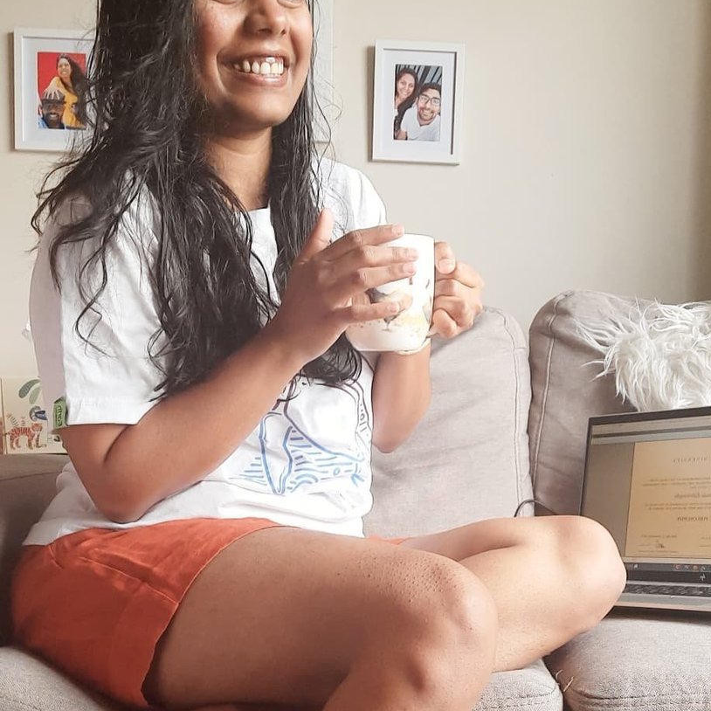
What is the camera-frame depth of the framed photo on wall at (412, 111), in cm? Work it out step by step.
Edges: (417, 44), (417, 164)
Actual size across the line of sight: about 25.4 cm
Apparent size = 164 - 44 = 120 px
Focal length: about 1030 px
Depth = focal length * actual size / apparent size = 1030 * 25.4 / 120 = 218.0 cm
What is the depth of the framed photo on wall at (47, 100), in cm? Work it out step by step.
Edges: (52, 31), (52, 153)
Actual size across the line of sight: about 25.3 cm
Apparent size = 153 - 31 = 122 px
Depth = focal length * actual size / apparent size = 1030 * 25.3 / 122 = 213.6 cm
